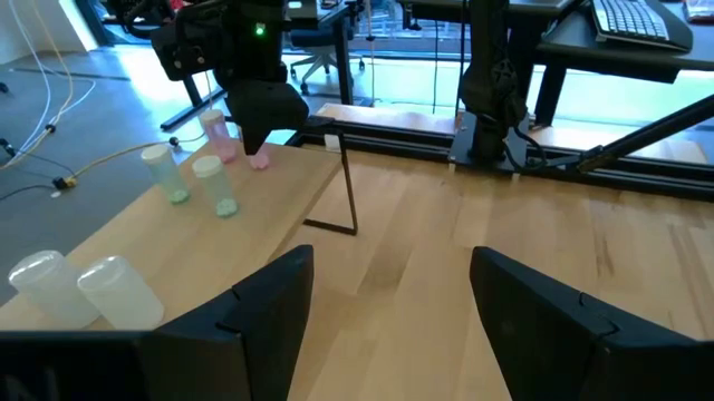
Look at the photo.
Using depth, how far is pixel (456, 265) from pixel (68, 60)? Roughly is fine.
I get 5.1 m.
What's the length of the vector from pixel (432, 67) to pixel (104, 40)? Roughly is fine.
My estimate is 3.8 m.
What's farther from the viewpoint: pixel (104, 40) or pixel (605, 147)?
Pixel (104, 40) is deeper.
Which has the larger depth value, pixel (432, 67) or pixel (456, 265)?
The more distant is pixel (432, 67).
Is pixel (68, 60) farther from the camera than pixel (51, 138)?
yes
